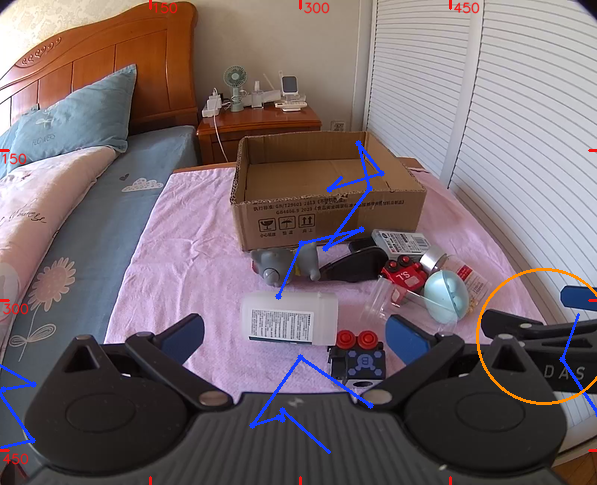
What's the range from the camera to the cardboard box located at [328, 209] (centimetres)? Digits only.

32.9

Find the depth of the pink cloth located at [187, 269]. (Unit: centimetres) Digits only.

34.0

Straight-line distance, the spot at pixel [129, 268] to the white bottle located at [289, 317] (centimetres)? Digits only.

25.7

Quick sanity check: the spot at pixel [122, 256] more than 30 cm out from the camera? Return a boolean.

true

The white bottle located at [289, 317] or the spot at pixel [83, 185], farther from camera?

spot at pixel [83, 185]

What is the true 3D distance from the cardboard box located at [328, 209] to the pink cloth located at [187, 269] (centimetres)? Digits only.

19.4

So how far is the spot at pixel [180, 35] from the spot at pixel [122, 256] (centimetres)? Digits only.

98.0

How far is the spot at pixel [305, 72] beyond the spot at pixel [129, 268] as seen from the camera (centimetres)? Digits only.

83.0

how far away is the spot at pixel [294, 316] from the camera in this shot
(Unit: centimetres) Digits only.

22.2

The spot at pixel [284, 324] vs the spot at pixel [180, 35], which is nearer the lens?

spot at pixel [284, 324]

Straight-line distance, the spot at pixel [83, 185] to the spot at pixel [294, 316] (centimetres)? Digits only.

79.3

